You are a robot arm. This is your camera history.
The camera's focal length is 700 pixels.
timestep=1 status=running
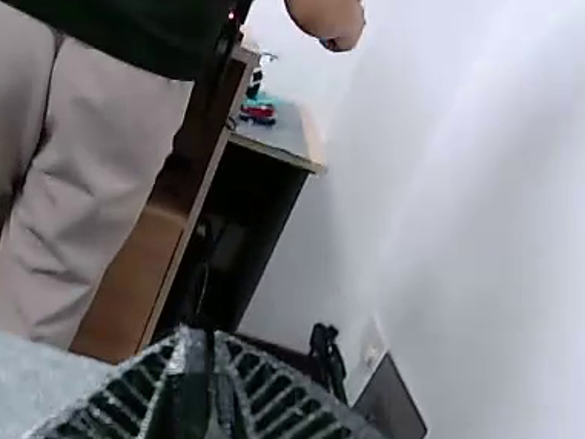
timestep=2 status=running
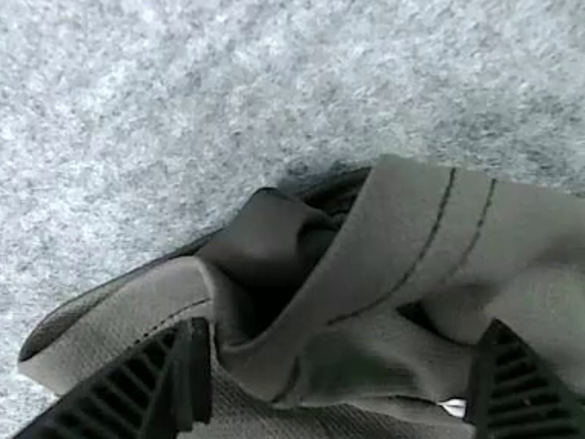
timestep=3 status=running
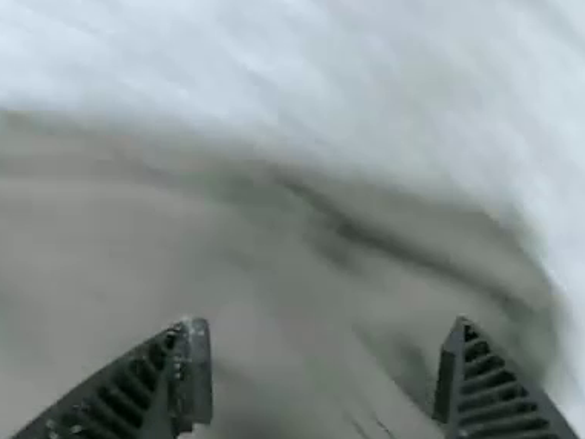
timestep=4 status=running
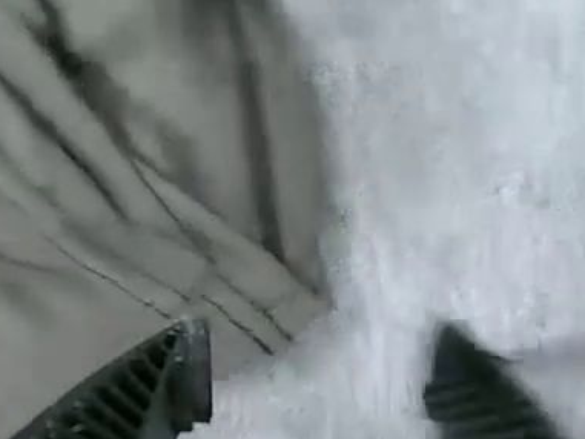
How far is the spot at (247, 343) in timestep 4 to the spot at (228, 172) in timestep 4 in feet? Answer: 0.2
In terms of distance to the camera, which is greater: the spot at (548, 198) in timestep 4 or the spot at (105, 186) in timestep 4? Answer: spot at (548, 198) in timestep 4
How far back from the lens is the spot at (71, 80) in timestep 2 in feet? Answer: 0.5
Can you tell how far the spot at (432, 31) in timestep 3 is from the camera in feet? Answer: 0.8
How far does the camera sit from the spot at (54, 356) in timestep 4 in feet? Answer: 0.7
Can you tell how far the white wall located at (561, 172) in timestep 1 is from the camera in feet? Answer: 3.6
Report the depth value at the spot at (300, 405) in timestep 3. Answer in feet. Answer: 0.8
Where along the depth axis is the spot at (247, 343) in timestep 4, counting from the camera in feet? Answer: 0.7
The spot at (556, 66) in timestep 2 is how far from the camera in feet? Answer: 0.5
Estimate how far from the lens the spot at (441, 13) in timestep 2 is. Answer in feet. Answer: 0.4
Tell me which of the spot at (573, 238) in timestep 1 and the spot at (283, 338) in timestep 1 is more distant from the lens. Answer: spot at (283, 338) in timestep 1
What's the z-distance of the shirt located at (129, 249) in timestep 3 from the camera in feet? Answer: 0.7
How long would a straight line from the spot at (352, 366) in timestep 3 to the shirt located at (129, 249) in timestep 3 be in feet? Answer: 0.3
